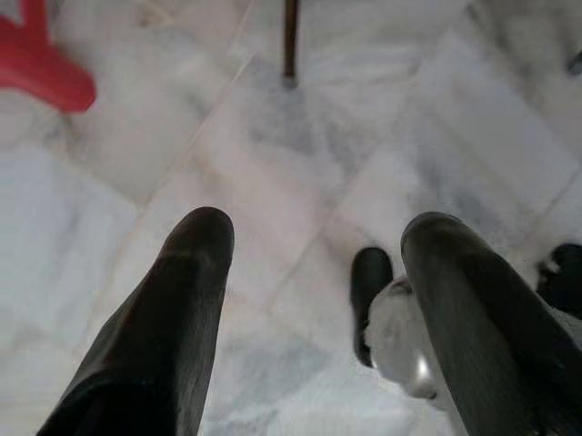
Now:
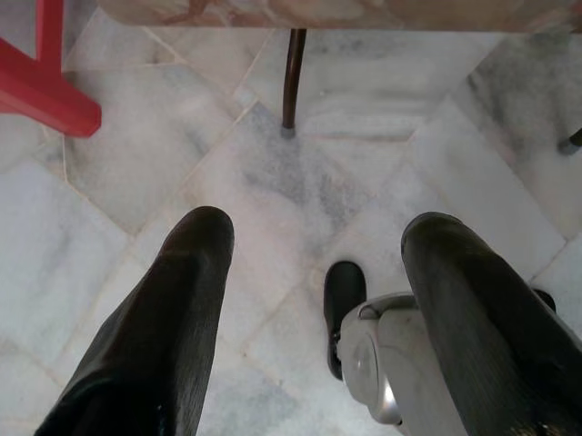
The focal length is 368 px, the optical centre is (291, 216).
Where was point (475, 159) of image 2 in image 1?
[482, 90]
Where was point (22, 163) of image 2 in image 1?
[19, 145]
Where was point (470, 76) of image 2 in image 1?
[470, 6]
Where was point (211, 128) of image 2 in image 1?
[210, 87]
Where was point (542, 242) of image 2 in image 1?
[558, 167]
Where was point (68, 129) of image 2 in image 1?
[63, 101]
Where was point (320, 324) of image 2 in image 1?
[343, 272]
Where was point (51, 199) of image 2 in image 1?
[54, 178]
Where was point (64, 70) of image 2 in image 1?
[51, 43]
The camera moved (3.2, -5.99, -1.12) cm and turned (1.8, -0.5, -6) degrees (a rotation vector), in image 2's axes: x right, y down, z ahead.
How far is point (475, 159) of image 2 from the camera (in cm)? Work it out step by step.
Match in image 1: (482, 90)
Lens distortion: small
Corrected for the turn = (482, 90) rotated by (-1.8, 0.5, 6) degrees = (496, 123)
Shift in y = 123 - 159 = -36 px
Pixels from centre = 123 - 216 = -93 px
Depth = (focal length * move down - pixels from centre * move ahead) / shift = (368 * (-5.99) - (-93) * (-1.12)) / (-36) = (-2204.32 - 104.16) / (-36) = -2308.48 / (-36) = 64.1 cm
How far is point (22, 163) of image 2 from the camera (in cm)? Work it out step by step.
Match in image 1: (19, 145)
Lens distortion: small
Corrected for the turn = (19, 145) rotated by (-1.8, 0.5, 6) degrees = (34, 130)
Shift in y = 130 - 163 = -33 px
Pixels from centre = 130 - 216 = -86 px
Depth = (focal length * move down - pixels from centre * move ahead) / shift = (368 * (-5.99) - (-86) * (-1.12)) / (-33) = (-2204.32 - 96.32) / (-33) = -2300.64 / (-33) = 69.7 cm
